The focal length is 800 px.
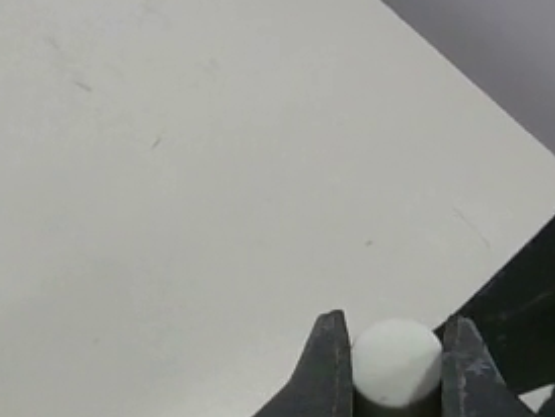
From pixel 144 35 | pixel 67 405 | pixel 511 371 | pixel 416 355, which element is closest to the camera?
pixel 416 355

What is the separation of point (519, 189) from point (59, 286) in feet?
1.265

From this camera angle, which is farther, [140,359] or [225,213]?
[225,213]

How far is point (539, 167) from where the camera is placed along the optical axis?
0.703 m

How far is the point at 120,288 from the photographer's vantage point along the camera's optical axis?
540 millimetres

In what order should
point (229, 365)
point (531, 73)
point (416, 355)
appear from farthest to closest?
point (531, 73) → point (229, 365) → point (416, 355)

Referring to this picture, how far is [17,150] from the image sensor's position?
572 millimetres

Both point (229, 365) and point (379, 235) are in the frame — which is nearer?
point (229, 365)

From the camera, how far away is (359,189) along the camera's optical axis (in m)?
0.633

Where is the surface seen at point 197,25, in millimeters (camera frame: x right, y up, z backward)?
(-62, 148, -673)

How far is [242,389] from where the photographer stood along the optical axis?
52.4 cm

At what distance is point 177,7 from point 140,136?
13.5 cm

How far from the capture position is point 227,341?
0.539 meters

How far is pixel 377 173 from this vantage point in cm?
64.7

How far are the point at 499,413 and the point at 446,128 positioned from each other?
621mm

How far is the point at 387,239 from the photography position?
0.616 metres

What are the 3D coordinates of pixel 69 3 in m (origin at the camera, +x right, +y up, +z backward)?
(-0.155, 0.156, -0.648)

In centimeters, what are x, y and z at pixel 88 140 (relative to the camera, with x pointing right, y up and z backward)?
(-13.0, 4.7, -59.1)

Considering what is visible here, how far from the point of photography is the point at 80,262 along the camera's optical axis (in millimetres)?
542

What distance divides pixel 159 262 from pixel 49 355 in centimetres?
9.3

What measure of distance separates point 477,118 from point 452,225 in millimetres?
125

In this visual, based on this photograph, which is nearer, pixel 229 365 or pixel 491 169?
pixel 229 365

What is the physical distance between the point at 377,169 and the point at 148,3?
0.227m
